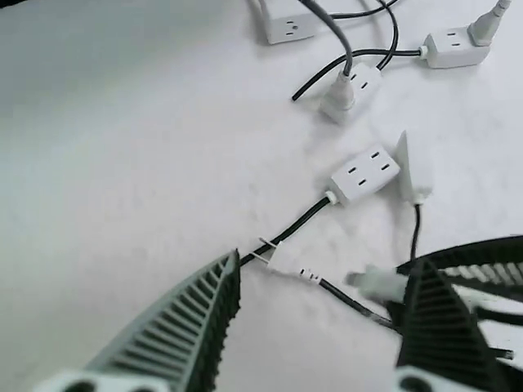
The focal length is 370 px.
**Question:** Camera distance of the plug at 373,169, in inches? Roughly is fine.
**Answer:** 10 inches

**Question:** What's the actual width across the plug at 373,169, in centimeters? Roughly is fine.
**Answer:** 3 centimeters

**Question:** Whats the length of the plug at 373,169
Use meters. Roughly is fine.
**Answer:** 0.05 meters

